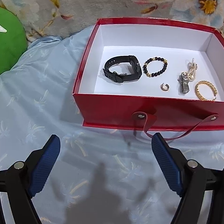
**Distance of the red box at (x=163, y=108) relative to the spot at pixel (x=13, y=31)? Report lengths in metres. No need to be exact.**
0.52m.

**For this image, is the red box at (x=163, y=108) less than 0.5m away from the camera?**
Yes.

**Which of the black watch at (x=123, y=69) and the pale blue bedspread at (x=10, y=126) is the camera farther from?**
The black watch.

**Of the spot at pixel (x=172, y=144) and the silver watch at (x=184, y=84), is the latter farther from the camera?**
Yes.

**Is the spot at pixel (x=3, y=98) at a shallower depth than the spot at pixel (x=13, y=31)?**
Yes.

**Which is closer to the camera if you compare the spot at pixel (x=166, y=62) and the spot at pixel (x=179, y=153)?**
The spot at pixel (x=179, y=153).

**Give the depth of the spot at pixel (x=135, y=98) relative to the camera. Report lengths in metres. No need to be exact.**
0.18m.

